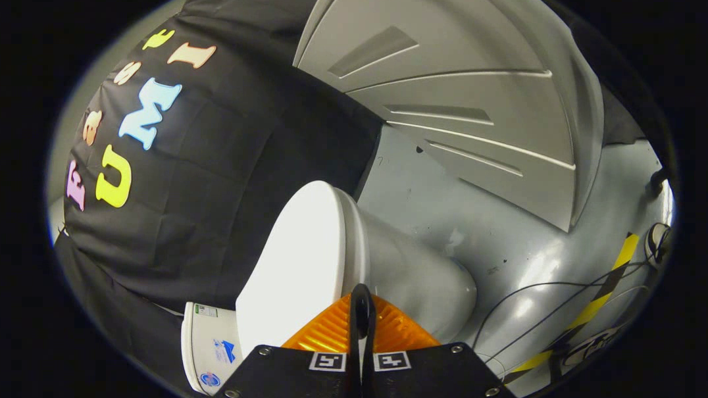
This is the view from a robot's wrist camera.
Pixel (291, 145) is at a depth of 91.3cm.
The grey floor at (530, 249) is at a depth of 32.9cm.
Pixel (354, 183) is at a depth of 109.2cm.
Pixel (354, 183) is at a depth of 109.0cm.
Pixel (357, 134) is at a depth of 105.2cm.
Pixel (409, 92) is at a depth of 21.6cm.
